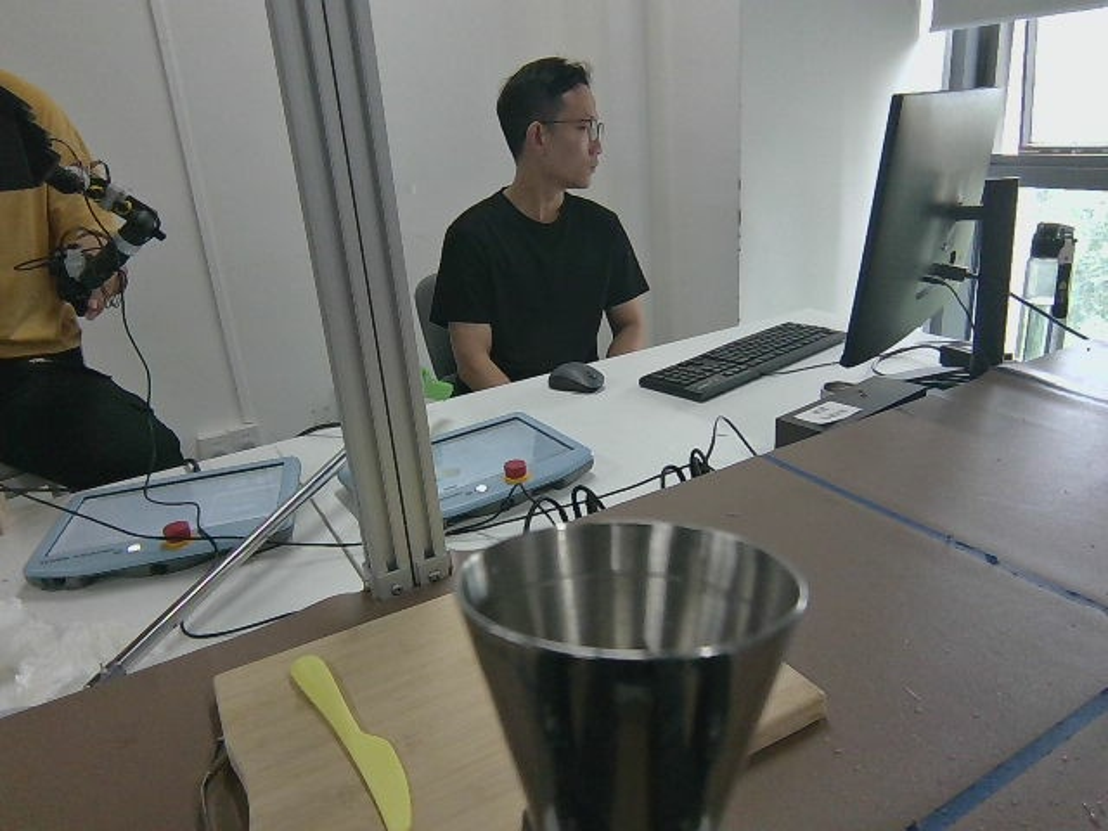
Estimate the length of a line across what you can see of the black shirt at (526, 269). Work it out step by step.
True span ~ 40.7 cm
Opposite edges: (457, 219), (600, 323)
Apparent span = sqrt((600 - 457)**2 + (323 - 219)**2) = 177 px
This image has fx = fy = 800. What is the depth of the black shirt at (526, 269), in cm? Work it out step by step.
Distance from the camera = focal length * true span / apparent span = 800 * 40.7 / 177 = 184.0 cm
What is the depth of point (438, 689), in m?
0.52
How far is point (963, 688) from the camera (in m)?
0.51
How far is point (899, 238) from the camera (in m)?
0.98
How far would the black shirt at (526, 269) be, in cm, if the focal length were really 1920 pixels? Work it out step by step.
Distance from the camera = focal length * true span / apparent span = 1920 * 40.7 / 177 = 441.5 cm
